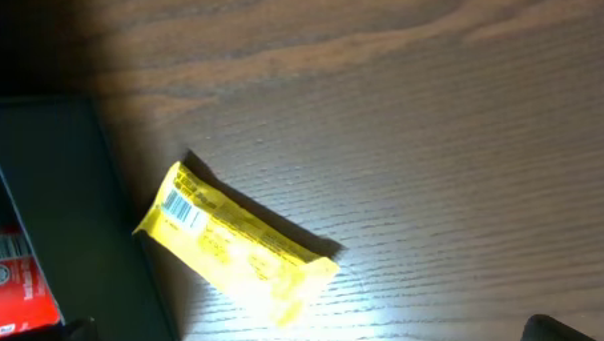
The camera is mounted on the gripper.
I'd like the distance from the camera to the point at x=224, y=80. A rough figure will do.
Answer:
10 inches.
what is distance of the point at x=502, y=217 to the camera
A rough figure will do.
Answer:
10 inches.
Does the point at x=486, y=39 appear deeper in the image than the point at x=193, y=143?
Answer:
No.
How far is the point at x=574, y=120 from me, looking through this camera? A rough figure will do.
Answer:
9 inches.
